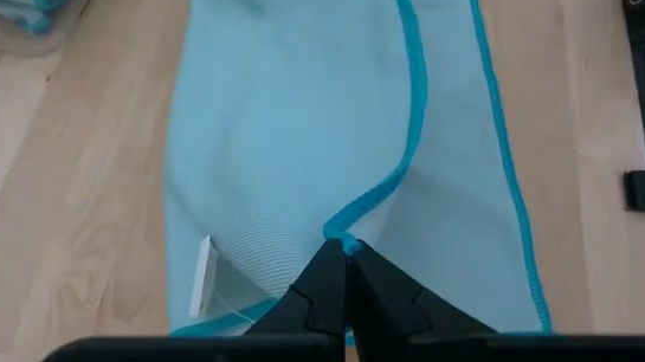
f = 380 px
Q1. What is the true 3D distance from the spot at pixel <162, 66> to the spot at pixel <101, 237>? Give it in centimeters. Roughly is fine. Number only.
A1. 13

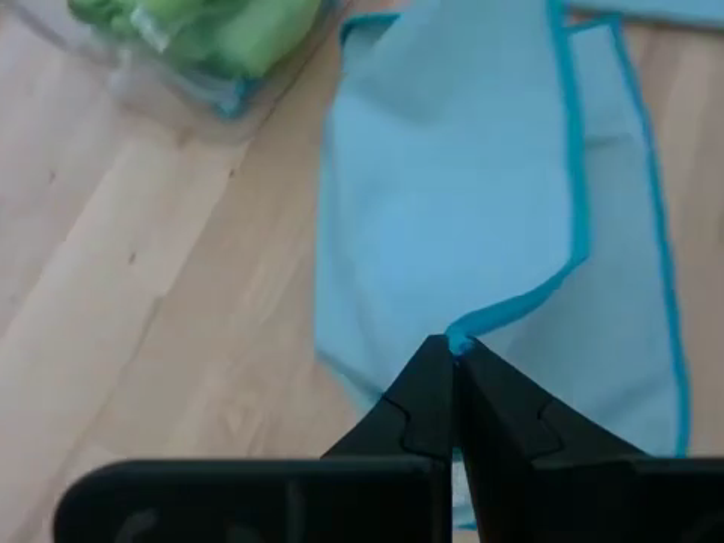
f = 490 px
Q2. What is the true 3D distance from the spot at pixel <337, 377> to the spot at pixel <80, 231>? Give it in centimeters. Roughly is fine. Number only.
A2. 21

